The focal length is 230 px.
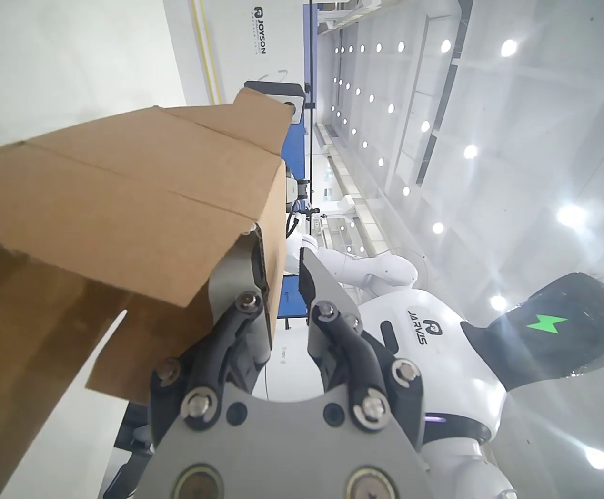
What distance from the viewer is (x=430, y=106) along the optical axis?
16.128 feet

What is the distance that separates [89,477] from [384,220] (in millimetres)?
6747

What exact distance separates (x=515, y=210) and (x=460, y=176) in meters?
1.185

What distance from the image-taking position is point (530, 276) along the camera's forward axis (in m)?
3.589

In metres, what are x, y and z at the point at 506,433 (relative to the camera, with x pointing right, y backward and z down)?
(3.070, -3.179, 2.744)

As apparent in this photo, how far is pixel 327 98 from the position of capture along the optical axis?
731.1cm

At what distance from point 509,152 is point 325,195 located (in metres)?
4.220

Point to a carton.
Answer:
[138,187]

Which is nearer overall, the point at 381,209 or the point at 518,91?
the point at 518,91

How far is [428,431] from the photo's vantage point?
0.365m

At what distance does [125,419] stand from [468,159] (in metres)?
5.771

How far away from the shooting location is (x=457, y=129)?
454.3 centimetres

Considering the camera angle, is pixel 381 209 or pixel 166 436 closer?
pixel 166 436

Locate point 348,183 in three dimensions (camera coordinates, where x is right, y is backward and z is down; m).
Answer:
(1.471, -7.286, -2.074)

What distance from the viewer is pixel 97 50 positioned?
10.56 inches

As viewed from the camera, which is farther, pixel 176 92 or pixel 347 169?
pixel 347 169

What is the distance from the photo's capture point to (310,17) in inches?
91.56

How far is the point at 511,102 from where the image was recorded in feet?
11.873
